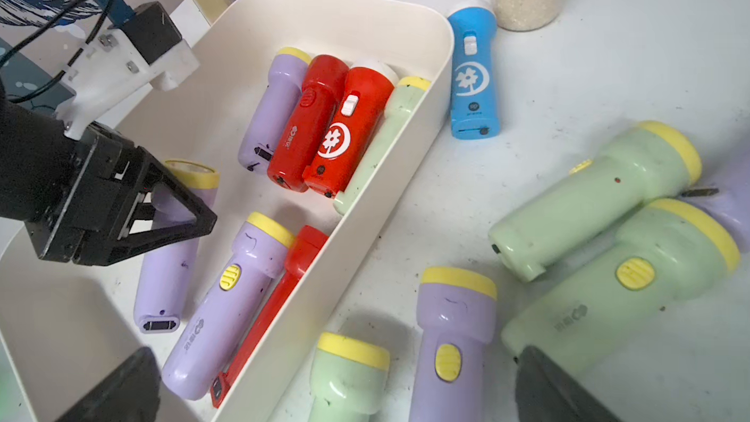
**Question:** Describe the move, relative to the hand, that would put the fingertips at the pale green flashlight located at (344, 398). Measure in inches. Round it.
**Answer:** Right: 0 inches / down: 4 inches / forward: 2 inches

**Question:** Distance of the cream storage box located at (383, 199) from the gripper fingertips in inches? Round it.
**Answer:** 6 inches

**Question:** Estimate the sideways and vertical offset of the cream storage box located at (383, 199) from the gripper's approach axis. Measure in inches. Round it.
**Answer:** Right: 1 inch / down: 2 inches

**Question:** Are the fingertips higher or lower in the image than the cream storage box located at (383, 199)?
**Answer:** Lower

